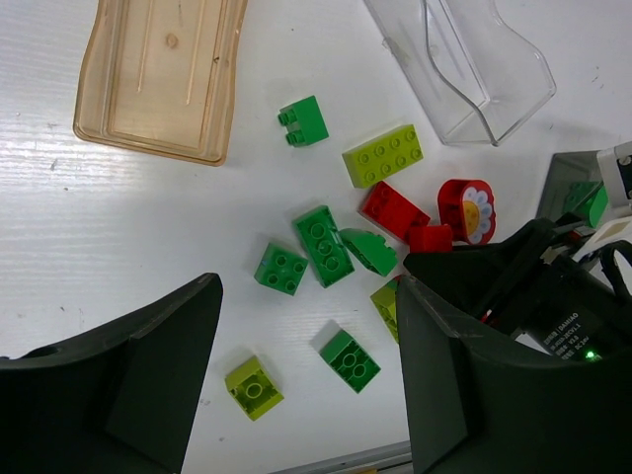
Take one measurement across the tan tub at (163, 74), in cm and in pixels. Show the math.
Actual span ≈ 9.9 cm
Edge pixels: (82, 64), (234, 83)
Apparent span = sqrt((234 - 82)^2 + (83 - 64)^2) = 153 px
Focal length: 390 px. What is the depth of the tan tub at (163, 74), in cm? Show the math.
Depth = focal length * actual span / apparent span = 390 * 9.9 / 153 = 25.2 cm
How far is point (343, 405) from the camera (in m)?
0.374
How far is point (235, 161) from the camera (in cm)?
29.6
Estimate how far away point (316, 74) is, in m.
0.308
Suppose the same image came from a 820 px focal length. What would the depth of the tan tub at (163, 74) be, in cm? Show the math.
Depth = focal length * actual span / apparent span = 820 * 9.9 / 153 = 53.1 cm
